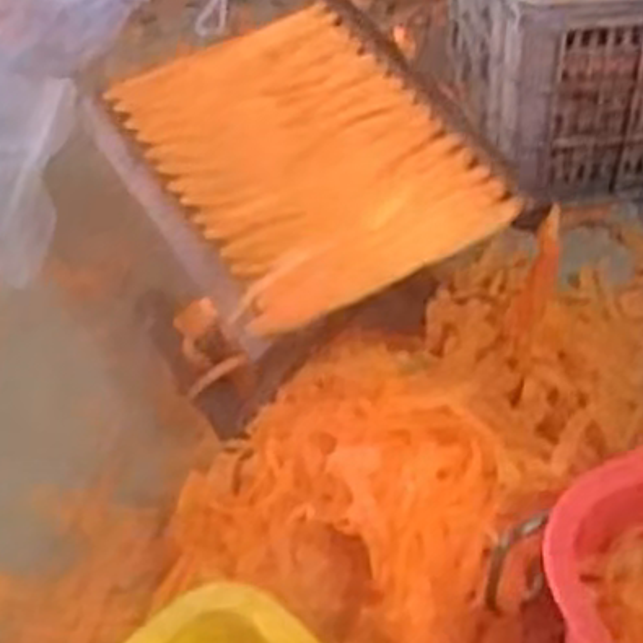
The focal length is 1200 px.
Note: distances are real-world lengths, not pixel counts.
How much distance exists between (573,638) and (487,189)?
0.362m

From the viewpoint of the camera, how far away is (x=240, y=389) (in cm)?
114.8

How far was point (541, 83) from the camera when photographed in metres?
1.213

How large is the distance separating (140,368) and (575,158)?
0.520m

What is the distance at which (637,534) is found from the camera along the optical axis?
836mm

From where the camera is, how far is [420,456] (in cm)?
92.6

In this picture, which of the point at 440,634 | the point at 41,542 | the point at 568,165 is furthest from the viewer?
the point at 568,165

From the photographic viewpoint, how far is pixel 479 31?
1407 millimetres

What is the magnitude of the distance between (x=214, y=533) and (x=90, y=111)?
1.214ft

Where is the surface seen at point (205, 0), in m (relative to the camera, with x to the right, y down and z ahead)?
(-0.151, -0.422, 1.587)

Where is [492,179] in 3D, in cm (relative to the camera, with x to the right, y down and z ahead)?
(13.6, -11.3, 95.0)

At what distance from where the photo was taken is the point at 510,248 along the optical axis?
4.264 ft

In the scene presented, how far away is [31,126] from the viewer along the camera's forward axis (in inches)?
54.94

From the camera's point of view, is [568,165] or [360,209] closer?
[360,209]

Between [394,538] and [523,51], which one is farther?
[523,51]

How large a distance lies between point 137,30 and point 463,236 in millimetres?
794

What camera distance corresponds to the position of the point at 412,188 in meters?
0.945

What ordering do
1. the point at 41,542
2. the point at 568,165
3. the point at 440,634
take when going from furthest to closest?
1. the point at 568,165
2. the point at 41,542
3. the point at 440,634

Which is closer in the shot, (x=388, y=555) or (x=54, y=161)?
(x=388, y=555)

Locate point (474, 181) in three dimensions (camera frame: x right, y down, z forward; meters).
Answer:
(0.122, -0.112, 0.952)

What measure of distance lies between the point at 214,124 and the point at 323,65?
11.7cm

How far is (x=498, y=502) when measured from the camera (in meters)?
0.894

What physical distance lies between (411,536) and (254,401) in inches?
10.00
